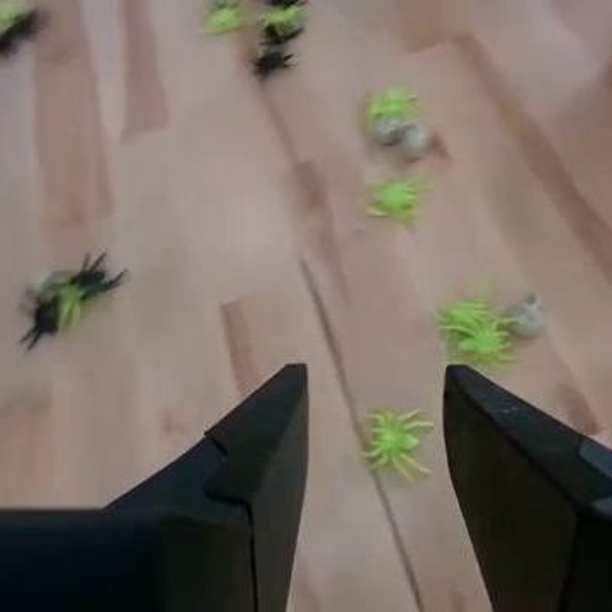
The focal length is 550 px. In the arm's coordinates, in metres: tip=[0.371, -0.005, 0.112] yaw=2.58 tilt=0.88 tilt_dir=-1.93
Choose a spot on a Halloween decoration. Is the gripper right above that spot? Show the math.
Halloween decoration: pixel (393, 437)
Going straight down, the gripper lands at: (432, 492)
Offset right in the image ~ -0.014 m
Offset up in the image ~ 0.020 m
Image right, in the arm's axes = (cos(yaw), sin(yaw)) = (cos(2.58), sin(2.58)) = (-0.846, 0.533)
Image up, in the arm's axes = (-sin(yaw), cos(yaw)) = (-0.533, -0.846)
Move = offset right * image right + offset up * image up = -0.014 * (-0.846, 0.533) + 0.020 * (-0.533, -0.846) = (0.001, -0.024) m
Target = tip + move = (0.371, -0.005) + (0.001, -0.024) = (0.372, -0.029) m
Distance to move = sqrt(0.001**2 + (-0.024)**2) = 0.024 m
Lined up (within 0.02 m)? 0.024 >= 0.02, so no
